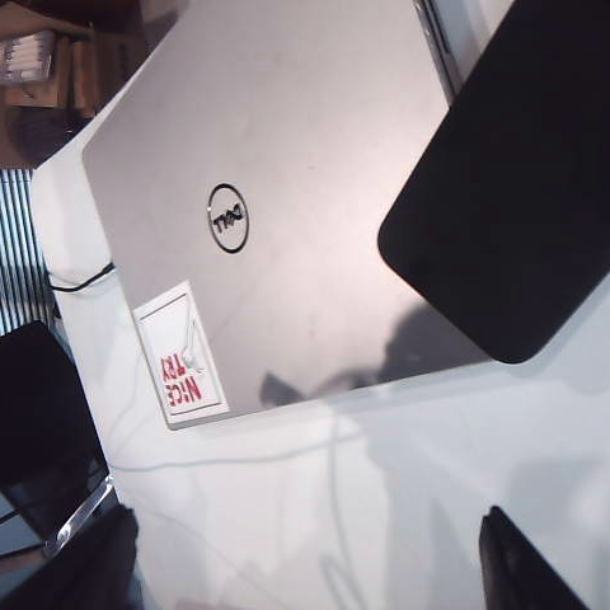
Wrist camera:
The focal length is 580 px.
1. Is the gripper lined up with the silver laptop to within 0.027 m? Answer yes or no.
No.
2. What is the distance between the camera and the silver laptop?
0.313 m.
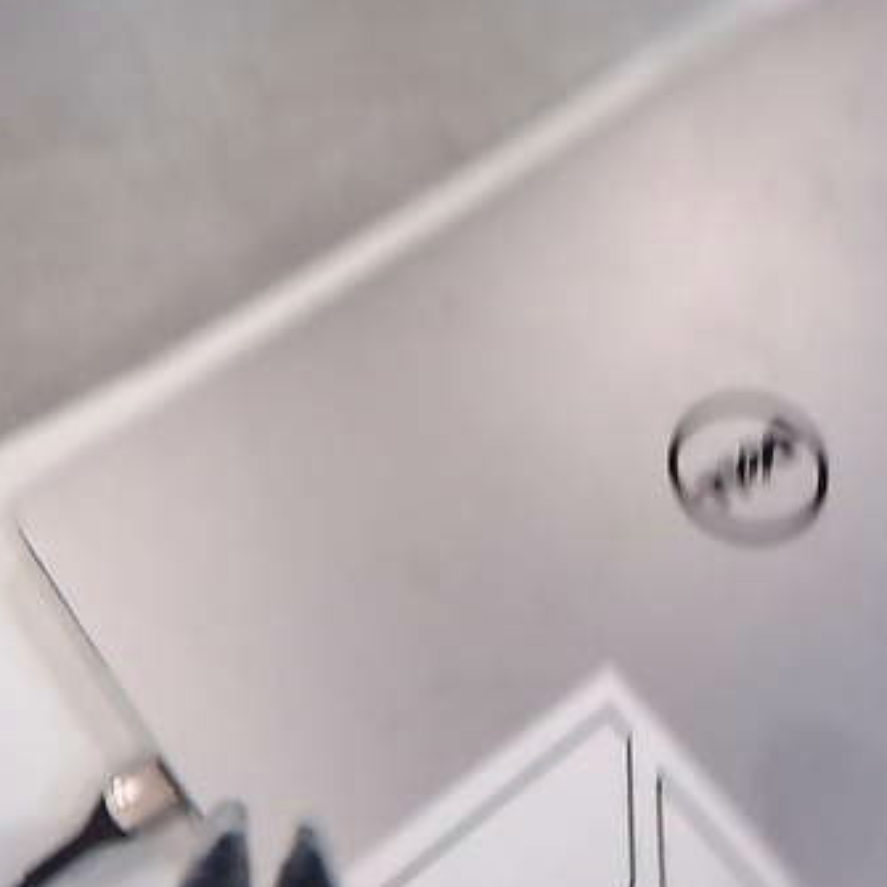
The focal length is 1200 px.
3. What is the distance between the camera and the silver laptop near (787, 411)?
0.321 m.
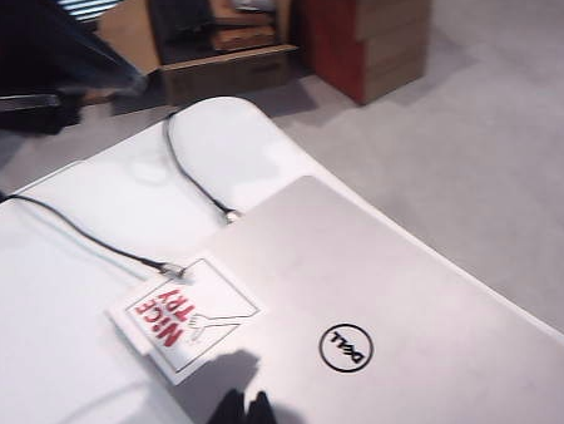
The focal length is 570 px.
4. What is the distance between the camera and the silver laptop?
0.403 m.
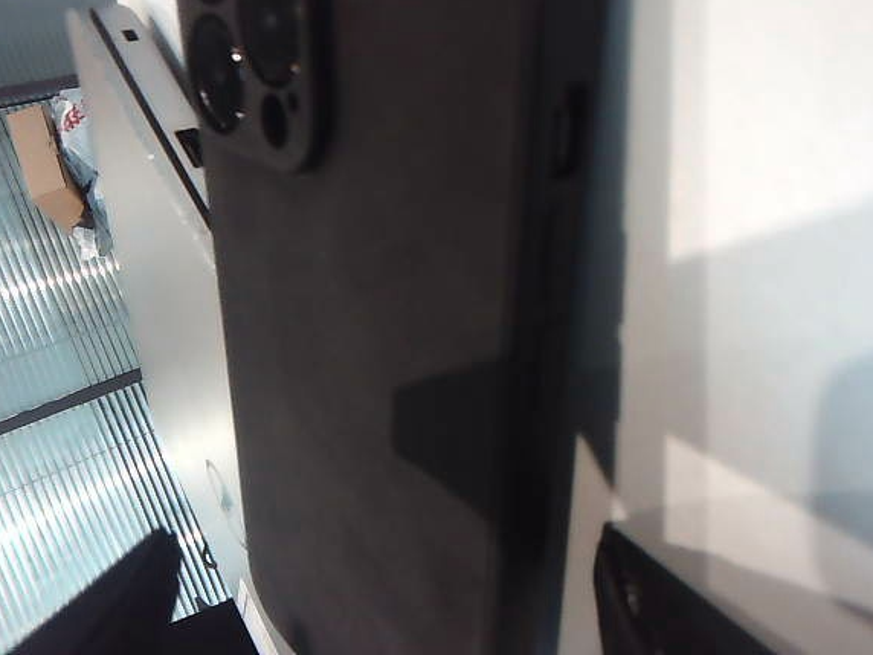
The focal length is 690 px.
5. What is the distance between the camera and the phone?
0.088 m.
